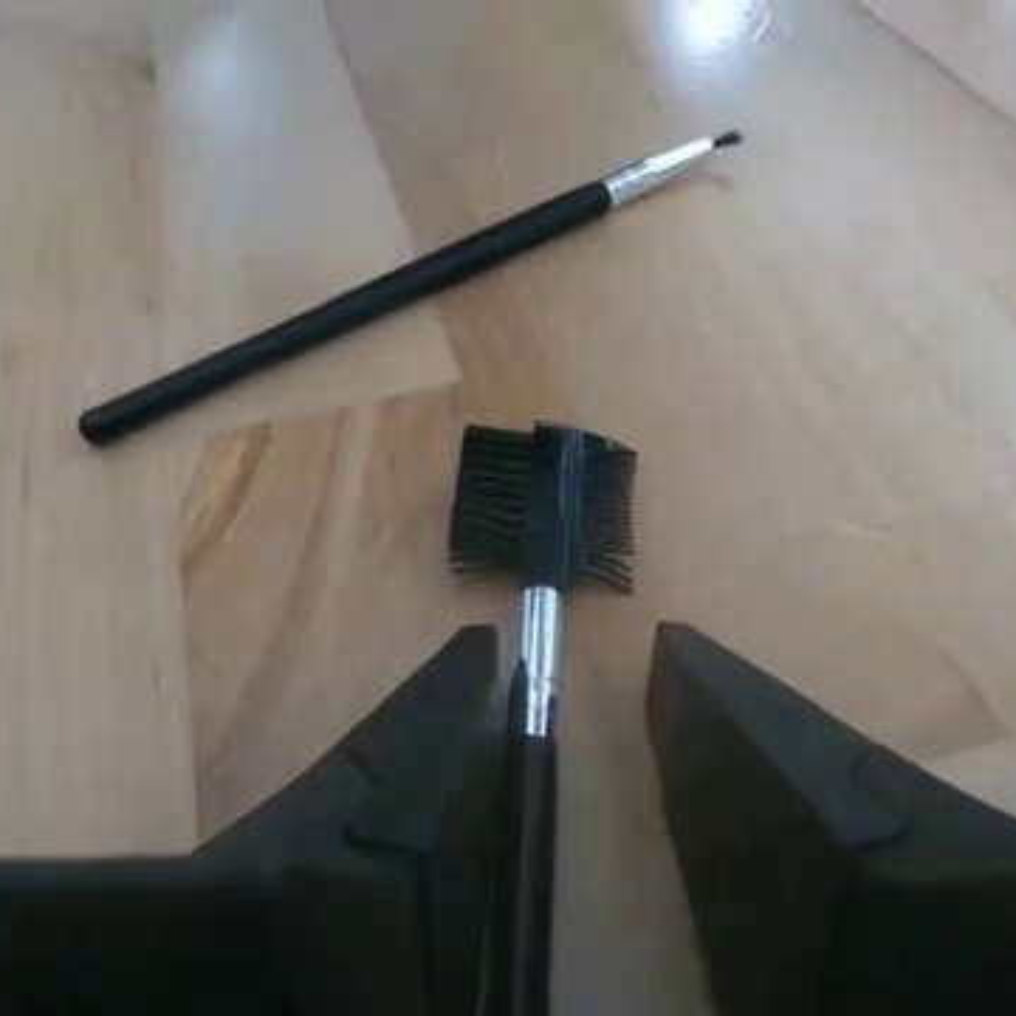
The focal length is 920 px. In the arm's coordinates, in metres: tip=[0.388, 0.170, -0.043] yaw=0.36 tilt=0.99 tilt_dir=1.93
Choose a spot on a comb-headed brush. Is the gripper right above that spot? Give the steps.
Comb-headed brush: pixel (546, 509)
Going straight down, the gripper lands at: (583, 695)
Gap right in the picture ≈ -0.004 m
Gap up in the picture ≈ 0.023 m
Picture right, in the arm's axes = (cos(yaw), sin(yaw)) = (cos(0.36), sin(0.36)) = (0.936, 0.352)
Picture up, in the arm's axes = (-sin(yaw), cos(yaw)) = (-0.352, 0.936)
Move = gap right × picture right + gap up × picture up = -0.004 × (0.936, 0.352) + 0.023 × (-0.352, 0.936) = (-0.012, 0.020) m
New position = tip + move = (0.388, 0.170) + (-0.012, 0.020) = (0.376, 0.190) m
Length of the move = √((-0.012)² + 0.020²) = 0.023 m
Lined up (within 0.02 m)? 0.023 ≥ 0.02, so no
